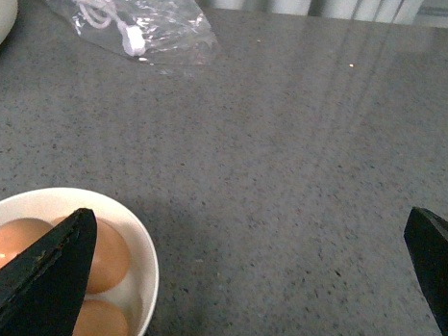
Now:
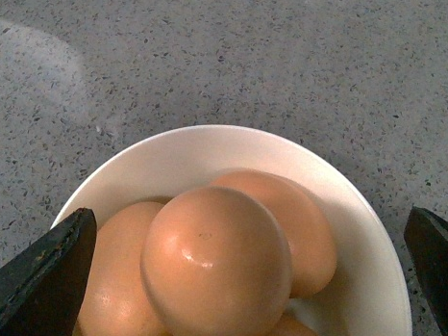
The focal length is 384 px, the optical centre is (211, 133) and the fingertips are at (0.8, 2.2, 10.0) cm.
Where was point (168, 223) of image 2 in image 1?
out of view
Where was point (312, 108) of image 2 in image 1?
[124, 169]
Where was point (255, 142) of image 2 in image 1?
[69, 197]
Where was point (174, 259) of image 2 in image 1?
out of view
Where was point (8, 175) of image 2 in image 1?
out of view
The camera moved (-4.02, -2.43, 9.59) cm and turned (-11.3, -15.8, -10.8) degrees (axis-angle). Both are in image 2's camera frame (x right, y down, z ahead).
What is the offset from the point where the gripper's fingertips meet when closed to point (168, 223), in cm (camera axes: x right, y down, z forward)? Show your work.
In image 1: out of view, so can't triangulate
Depth by eye: about 9.4 cm
Right of the camera = (x - centre x) * depth / focal length = (168 - 211) * 9.4 / 384 = -1.1 cm
Down from the camera = (y - centre y) * depth / focal length = (223 - 133) * 9.4 / 384 = 2.2 cm
Offset = (right, down, depth) - fingertips = (-1.1, 2.2, 9.4) - (0.8, 2.2, 10.0) = (-1.9, 0.0, -0.6) cm
Is that point where the fingertips would close? yes
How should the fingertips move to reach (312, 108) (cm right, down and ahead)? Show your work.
In image 1: (124, 169)
Lens distortion: small
Corrected for the turn = (124, 169) rotated by (11.3, 15.8, 10.8) degrees = (233, 86)
Parallax in x = 233 - 312 = -79 px
Pixels from centre = 233 - 211 = 22 px
Depth = (focal length * move right - pixels from centre * move ahead) / parallax = (384 * (-4.02) - 22 * 9.59) / (-79) = (-1543.68 - 210.98) / (-79) = -1754.66 / (-79) = 22.2 cm
Right of the camera = (x - centre x) * depth / focal length = (312 - 211) * 22.2 / 384 = 5.8 cm
Down from the camera = (y - centre y) * depth / focal length = (108 - 133) * 22.2 / 384 = -1.4 cm
Offset = (right, down, depth) - fingertips = (5.8, -1.4, 22.2) - (0.8, 2.2, 10.0) = (5.0, -3.6, 12.2) cm
Is that point where the fingertips would close? no
